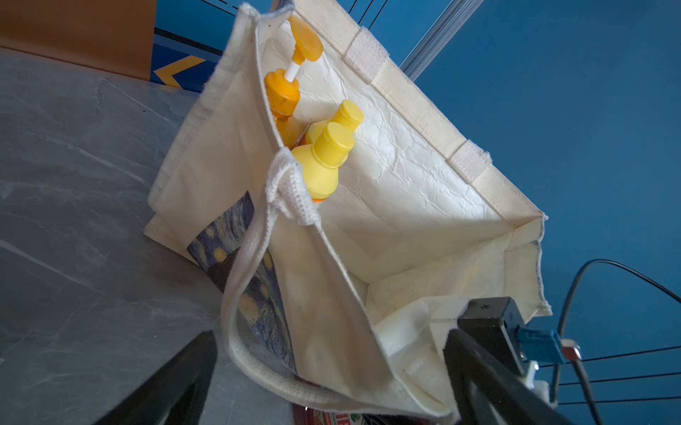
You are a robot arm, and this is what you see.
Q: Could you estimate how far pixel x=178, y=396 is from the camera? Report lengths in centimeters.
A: Around 7.0cm.
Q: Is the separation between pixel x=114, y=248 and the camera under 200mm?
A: no
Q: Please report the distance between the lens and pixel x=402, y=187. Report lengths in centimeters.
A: It's about 30.7cm away.
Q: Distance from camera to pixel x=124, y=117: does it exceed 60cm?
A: no
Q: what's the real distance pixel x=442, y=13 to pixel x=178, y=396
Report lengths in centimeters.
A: Roughly 81.5cm.
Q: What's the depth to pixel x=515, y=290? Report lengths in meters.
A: Pixel x=515, y=290 sits about 0.233m away.
